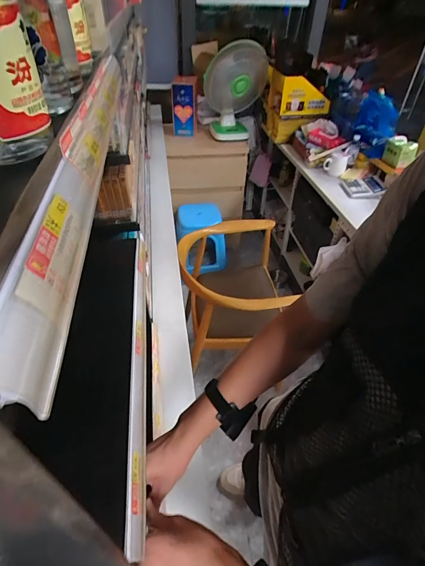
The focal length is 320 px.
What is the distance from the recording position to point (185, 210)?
1.94 m

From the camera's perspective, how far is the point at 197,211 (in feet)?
6.39

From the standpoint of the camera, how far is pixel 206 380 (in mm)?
1675

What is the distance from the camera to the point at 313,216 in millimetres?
1615

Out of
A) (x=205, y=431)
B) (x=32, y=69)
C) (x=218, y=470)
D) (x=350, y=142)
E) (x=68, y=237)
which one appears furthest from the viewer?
(x=350, y=142)

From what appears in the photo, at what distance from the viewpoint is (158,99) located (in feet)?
6.50

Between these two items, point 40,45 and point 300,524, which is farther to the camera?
point 300,524

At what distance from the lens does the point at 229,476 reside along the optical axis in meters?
1.30

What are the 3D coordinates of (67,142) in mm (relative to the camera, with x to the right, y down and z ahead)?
(-95, -92, 211)

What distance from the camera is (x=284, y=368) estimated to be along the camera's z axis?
1.627ft

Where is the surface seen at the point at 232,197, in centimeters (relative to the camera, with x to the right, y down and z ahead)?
(12.3, -53.3, 202.3)

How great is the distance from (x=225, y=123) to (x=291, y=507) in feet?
6.02

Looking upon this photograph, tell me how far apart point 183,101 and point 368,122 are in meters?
0.86

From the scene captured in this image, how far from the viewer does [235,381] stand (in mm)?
501

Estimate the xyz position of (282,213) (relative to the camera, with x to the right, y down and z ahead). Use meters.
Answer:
(0.480, -0.480, 2.229)

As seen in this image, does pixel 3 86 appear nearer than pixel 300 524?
Yes

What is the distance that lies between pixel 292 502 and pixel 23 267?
396 millimetres

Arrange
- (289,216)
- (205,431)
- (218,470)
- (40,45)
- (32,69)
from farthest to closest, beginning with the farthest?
1. (289,216)
2. (218,470)
3. (205,431)
4. (40,45)
5. (32,69)

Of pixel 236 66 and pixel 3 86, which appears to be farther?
pixel 236 66

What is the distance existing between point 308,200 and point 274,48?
0.82m

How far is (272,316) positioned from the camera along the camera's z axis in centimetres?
125.2

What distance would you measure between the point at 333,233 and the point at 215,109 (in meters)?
1.00

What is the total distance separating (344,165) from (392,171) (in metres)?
0.20
